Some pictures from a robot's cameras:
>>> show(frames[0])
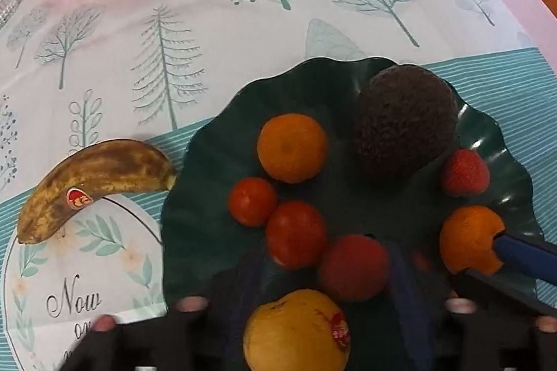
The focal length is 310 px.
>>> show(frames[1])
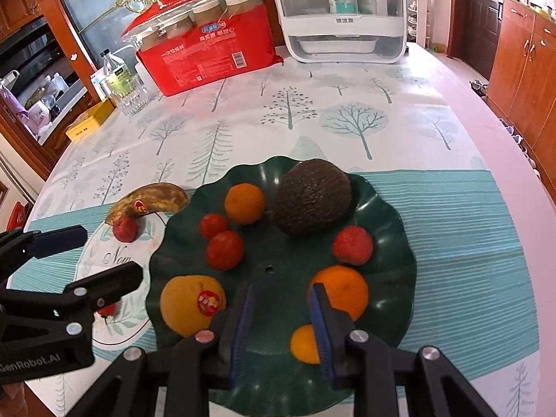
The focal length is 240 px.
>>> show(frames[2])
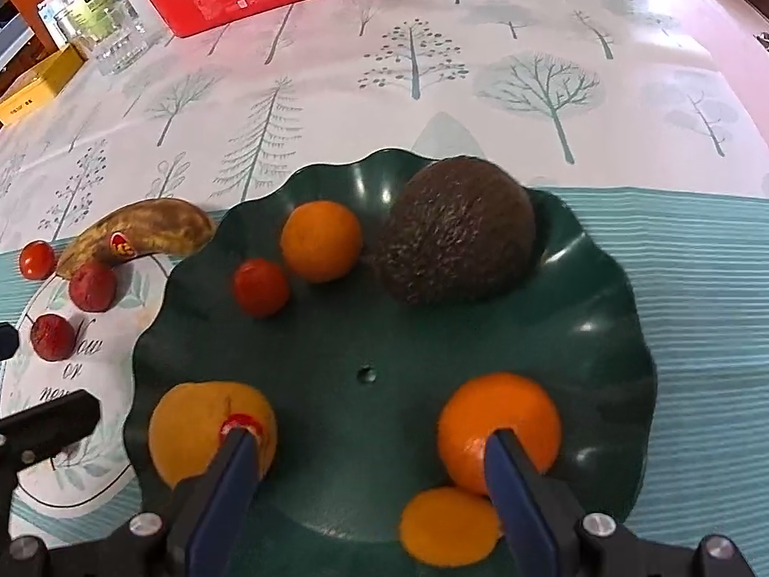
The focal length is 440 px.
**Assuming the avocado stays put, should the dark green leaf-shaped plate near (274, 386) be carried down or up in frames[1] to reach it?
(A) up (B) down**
A

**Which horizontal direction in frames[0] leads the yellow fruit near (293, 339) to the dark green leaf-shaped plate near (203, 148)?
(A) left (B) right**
A

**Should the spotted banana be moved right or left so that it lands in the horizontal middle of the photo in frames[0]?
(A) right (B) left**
A

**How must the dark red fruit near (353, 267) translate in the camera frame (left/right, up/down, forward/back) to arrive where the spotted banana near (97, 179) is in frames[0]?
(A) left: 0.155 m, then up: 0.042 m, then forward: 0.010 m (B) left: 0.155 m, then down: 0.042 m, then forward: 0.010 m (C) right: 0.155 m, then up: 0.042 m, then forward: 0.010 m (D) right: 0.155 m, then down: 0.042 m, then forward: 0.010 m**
A

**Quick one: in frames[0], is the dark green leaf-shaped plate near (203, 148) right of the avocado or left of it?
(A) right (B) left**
B

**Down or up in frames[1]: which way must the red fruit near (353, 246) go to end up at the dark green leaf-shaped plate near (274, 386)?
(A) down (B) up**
A

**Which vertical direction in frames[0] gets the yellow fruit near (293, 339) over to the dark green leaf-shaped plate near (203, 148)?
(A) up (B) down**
A

